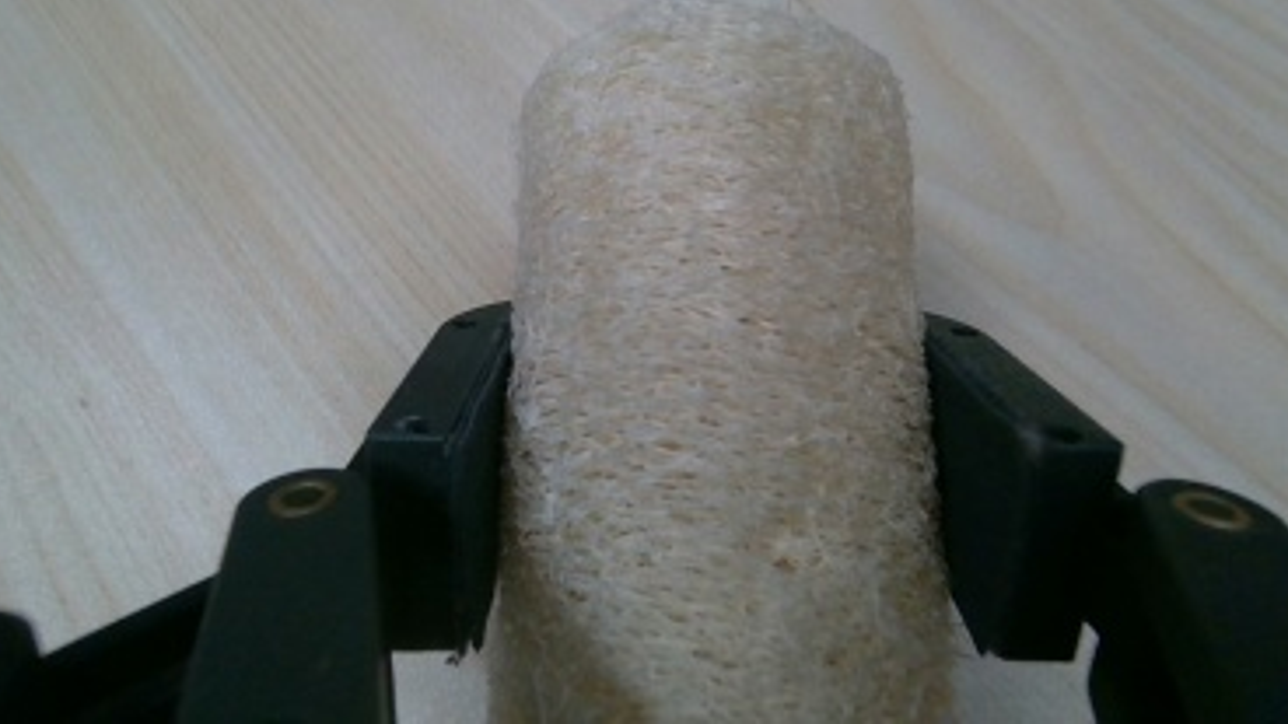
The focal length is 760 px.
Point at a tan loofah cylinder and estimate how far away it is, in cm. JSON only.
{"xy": [726, 575], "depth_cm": 5.7}
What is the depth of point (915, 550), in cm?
6.5
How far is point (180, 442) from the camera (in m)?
0.115
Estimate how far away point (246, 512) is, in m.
0.061
